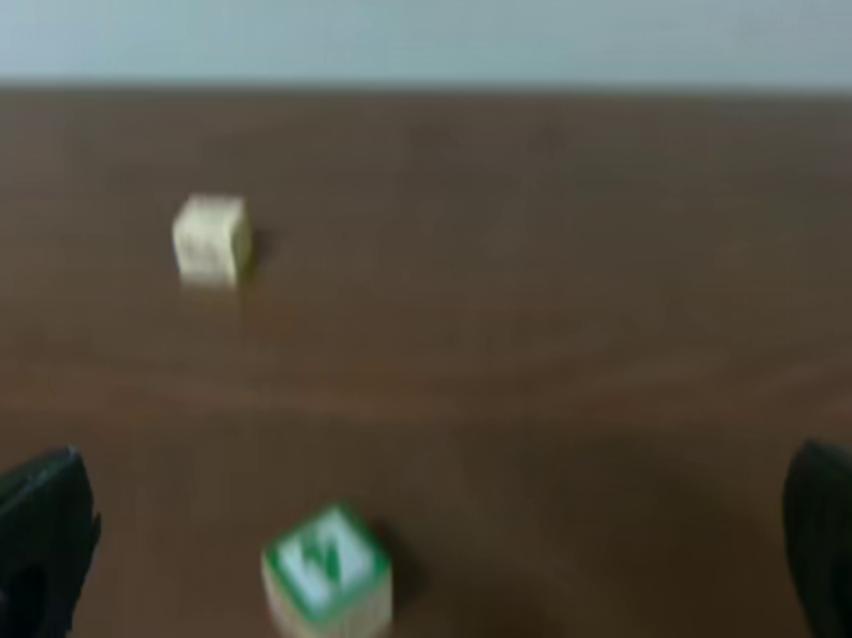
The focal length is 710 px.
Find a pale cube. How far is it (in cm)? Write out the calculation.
Position in the image: (211, 222)
Opposite edges: (212, 196), (212, 283)
Apparent span = 283 - 196 = 87 px
Actual span: about 4.5 cm
Distance from the camera = focal length * actual span / apparent span = 710 * 4.5 / 87 = 36.7 cm
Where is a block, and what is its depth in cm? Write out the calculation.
Position in the image: (325, 562)
Opposite edges: (263, 571), (390, 571)
Apparent span = 390 - 263 = 127 px
Actual span: about 3.8 cm
Distance from the camera = focal length * actual span / apparent span = 710 * 3.8 / 127 = 21.2 cm
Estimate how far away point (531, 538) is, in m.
0.254
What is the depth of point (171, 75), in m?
0.606
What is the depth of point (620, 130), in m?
0.520
